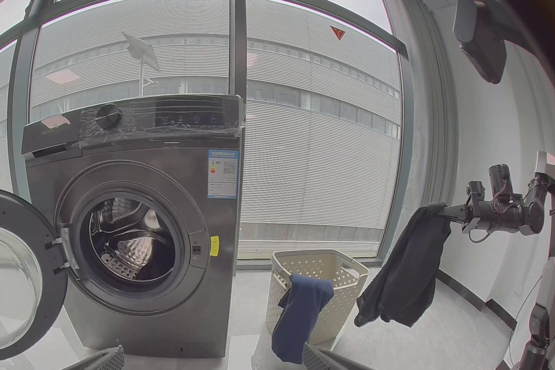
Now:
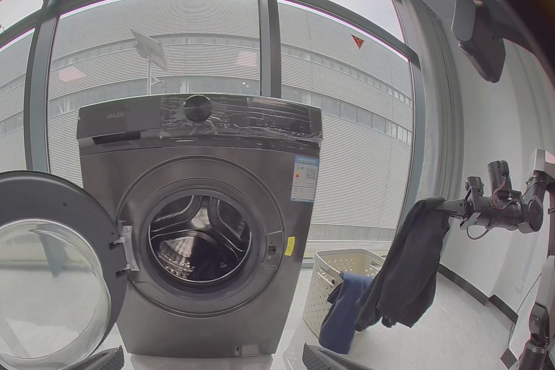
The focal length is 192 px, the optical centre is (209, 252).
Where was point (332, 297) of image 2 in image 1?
[283, 301]
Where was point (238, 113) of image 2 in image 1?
[146, 115]
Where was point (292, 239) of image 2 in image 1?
[215, 238]
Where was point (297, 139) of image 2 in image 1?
[208, 132]
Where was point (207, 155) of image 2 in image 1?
[120, 160]
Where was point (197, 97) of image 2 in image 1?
[108, 105]
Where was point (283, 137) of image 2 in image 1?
[191, 132]
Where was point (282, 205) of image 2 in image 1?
[199, 203]
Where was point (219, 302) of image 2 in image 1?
[153, 302]
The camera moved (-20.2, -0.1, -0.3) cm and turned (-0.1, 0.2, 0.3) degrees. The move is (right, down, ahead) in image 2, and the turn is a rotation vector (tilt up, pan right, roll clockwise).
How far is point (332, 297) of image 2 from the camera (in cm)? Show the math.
Same point in image 1: (283, 301)
Lens distortion: too large to triangulate
Depth by eye ≈ 62.5 cm
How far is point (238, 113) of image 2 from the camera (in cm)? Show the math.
Same point in image 1: (146, 115)
Lens distortion: too large to triangulate
Depth by eye ≈ 35.3 cm
